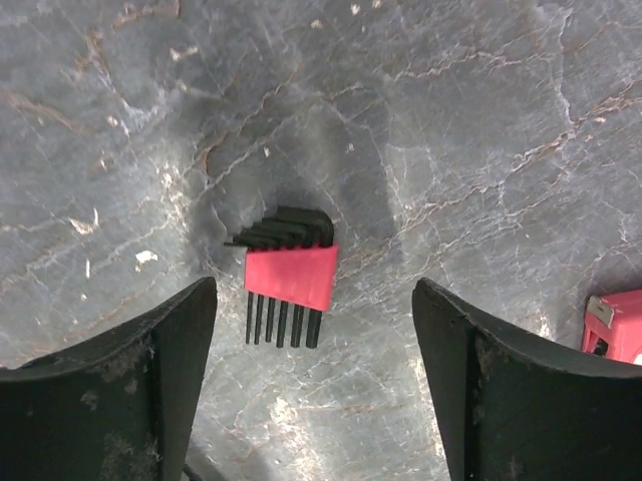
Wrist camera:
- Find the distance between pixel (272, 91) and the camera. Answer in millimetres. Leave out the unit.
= 135
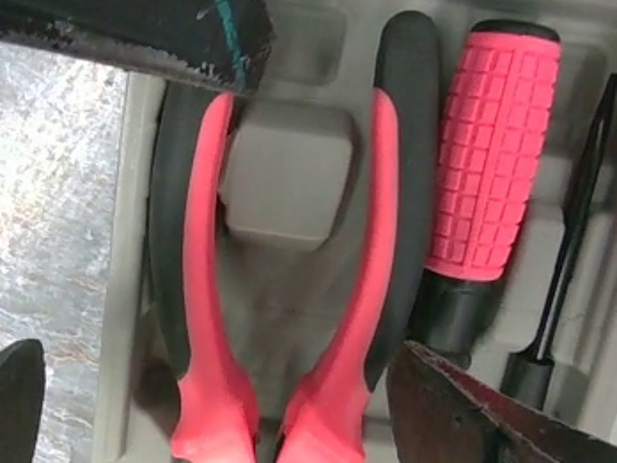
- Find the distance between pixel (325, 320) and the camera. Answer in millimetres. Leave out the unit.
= 178
